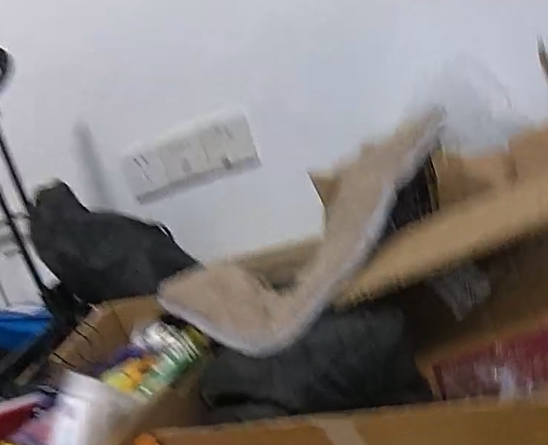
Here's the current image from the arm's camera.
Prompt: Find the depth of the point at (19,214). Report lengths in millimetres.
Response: It's about 1047 mm away.

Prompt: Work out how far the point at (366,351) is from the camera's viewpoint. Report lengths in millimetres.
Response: Roughly 342 mm from the viewpoint.

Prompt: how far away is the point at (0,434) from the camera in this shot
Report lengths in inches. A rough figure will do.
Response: It's about 18 in away.

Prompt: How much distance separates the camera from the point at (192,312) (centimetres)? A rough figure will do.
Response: Roughly 52 cm from the viewpoint.

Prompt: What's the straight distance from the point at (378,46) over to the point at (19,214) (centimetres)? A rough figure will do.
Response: Around 75 cm.

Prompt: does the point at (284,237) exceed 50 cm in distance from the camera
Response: yes

